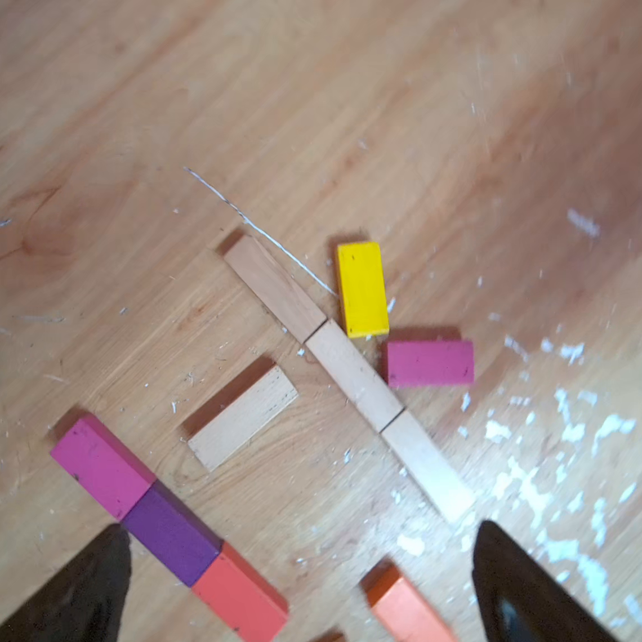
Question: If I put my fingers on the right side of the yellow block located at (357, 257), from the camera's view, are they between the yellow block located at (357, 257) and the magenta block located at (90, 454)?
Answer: No.

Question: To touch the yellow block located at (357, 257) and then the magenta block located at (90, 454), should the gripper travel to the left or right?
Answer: Left.

